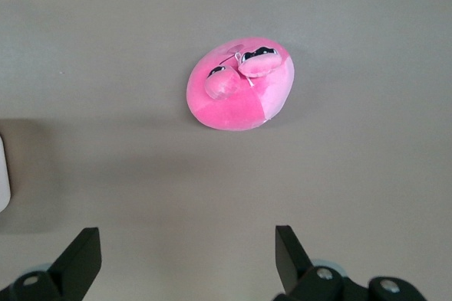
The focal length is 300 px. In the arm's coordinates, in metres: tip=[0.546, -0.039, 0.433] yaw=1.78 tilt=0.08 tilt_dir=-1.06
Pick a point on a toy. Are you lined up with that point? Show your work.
Toy: pixel (239, 84)
Spot straight below the gripper: (217, 123)
Offset right in the picture: about 0.038 m
Offset up in the picture: about 0.077 m
Picture right, in the arm's axes = (cos(yaw), sin(yaw)) = (cos(1.78), sin(1.78)) = (-0.208, 0.978)
Picture up, in the arm's axes = (-sin(yaw), cos(yaw)) = (-0.978, -0.208)
Move = offset right * picture right + offset up * picture up = 0.038 * (-0.208, 0.978) + 0.077 * (-0.978, -0.208) = (-0.083, 0.021) m
New position = tip + move = (0.546, -0.039) + (-0.083, 0.021) = (0.463, -0.018) m
Length of the move = sqrt((-0.083)^2 + 0.021^2) = 0.086 m
Lined up (within 0.02 m)? 0.086 >= 0.02, so no
